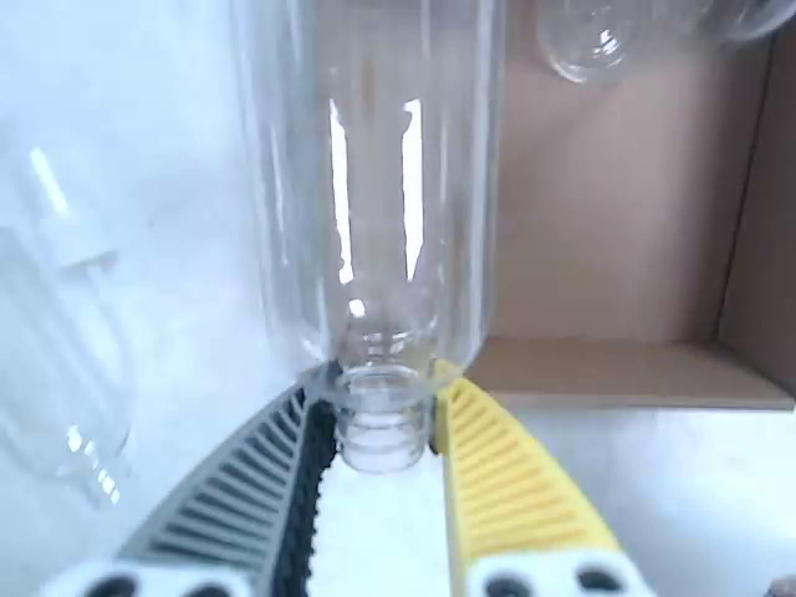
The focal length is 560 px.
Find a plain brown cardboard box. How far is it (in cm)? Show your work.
Pixel: (644, 276)
Opposite edges: (630, 403), (659, 61)
Size in the image = sqrt((659 - 630)**2 + (403 - 61)**2) = 343 px
True size ~ 12.9 cm
Depth = focal length * true size / size in the image = 560 * 12.9 / 343 = 21.1 cm
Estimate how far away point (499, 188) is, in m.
0.22
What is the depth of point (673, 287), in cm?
23.3
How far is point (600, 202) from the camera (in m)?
0.23
